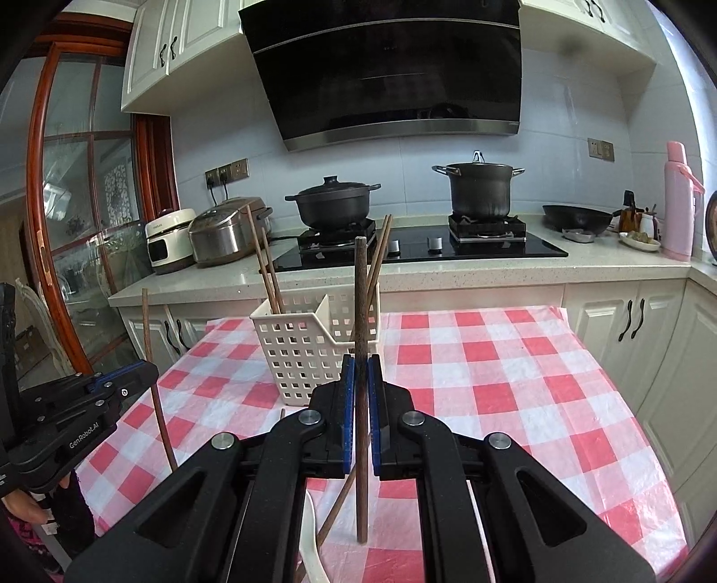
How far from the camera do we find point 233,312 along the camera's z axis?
2.242 ft

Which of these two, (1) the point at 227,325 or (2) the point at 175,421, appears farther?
(1) the point at 227,325

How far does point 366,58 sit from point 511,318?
87.7cm

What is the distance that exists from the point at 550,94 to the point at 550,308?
1011 mm

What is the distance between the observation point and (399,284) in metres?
0.560

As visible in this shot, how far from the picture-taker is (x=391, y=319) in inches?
22.67

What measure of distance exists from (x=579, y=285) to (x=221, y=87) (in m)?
1.610

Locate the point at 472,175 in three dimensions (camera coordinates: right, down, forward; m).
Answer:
(0.306, -0.331, 0.663)

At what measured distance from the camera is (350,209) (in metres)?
0.773

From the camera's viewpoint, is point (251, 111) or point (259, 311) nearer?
point (259, 311)

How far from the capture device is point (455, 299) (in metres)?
0.563

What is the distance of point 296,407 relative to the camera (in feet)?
1.183

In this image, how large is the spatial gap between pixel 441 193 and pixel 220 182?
3.331 ft

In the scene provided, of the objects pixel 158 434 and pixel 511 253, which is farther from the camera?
pixel 511 253

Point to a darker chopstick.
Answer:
(360, 292)

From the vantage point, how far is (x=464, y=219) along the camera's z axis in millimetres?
717

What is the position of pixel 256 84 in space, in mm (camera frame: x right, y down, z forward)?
(-475, -966, 921)

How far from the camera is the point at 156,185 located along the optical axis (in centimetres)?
111.3
